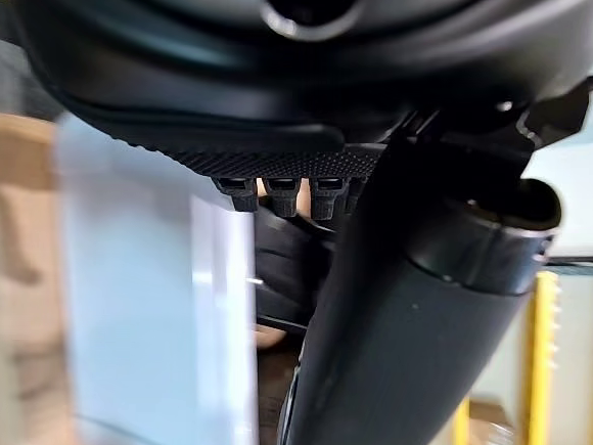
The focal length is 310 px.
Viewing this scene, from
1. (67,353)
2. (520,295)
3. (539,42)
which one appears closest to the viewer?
(539,42)

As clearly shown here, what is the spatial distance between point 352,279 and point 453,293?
0.85 inches

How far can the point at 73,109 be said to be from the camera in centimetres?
6.4

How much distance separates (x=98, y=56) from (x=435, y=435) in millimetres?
113

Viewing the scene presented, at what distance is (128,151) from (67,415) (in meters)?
0.356

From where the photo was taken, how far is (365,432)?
0.266ft

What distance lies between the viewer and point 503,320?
0.067 meters

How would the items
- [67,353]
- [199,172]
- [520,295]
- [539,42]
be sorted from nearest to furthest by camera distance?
[539,42], [520,295], [199,172], [67,353]

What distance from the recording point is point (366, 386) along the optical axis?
0.076m

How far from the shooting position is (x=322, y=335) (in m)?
0.083

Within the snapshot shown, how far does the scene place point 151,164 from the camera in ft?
0.767

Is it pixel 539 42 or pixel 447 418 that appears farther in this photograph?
pixel 447 418

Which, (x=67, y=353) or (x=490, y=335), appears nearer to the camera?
(x=490, y=335)

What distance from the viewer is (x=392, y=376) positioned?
7.4 cm

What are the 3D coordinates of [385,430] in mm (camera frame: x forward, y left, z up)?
(79, -24, -55)

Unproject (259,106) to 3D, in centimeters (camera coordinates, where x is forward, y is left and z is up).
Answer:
(5.8, 0.7, 2.1)

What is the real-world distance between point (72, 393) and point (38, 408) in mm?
41

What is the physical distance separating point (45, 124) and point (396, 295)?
481mm

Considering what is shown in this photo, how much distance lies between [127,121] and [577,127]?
0.304 ft

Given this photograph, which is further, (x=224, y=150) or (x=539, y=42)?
(x=224, y=150)

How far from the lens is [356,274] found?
7.0 centimetres

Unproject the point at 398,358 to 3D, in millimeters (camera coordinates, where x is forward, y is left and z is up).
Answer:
(72, -24, -32)

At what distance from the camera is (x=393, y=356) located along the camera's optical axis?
72 millimetres
